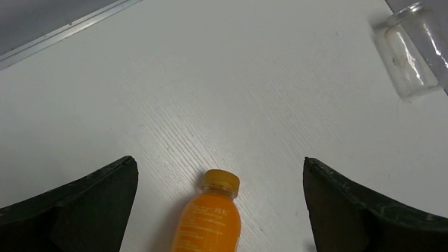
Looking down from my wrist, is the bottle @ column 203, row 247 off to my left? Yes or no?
yes
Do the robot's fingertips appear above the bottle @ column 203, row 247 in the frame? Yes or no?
Yes.
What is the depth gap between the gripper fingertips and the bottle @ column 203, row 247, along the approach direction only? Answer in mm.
Ignoring sideways offset, the bottle @ column 203, row 247 is ahead of the fingertips along the gripper's axis by 5 millimeters.
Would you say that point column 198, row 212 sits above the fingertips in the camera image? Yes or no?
No.
